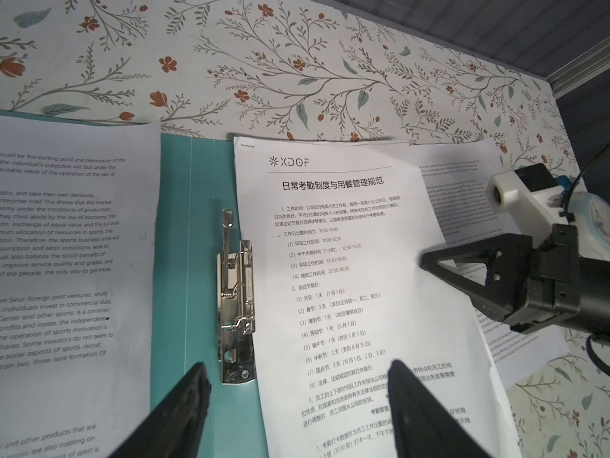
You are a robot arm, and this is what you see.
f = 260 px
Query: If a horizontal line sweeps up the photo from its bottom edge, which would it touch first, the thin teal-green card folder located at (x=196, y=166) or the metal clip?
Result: The metal clip.
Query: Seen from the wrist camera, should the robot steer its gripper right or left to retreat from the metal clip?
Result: Right.
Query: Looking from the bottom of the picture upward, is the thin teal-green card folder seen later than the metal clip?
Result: Yes.
